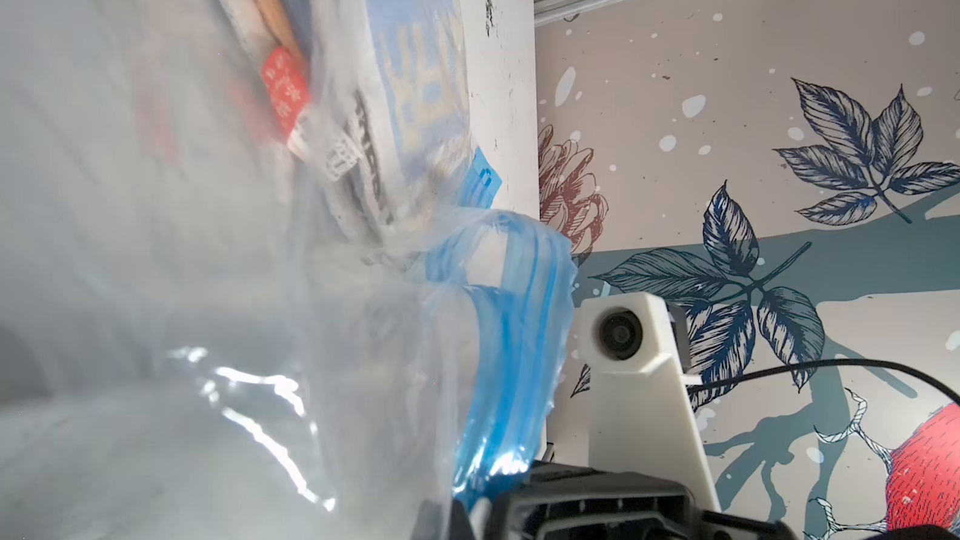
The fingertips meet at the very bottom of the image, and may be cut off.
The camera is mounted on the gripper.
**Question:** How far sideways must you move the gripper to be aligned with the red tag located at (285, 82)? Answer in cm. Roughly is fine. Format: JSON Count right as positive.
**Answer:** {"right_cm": -5}

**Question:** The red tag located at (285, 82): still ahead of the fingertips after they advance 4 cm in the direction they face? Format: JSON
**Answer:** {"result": true}

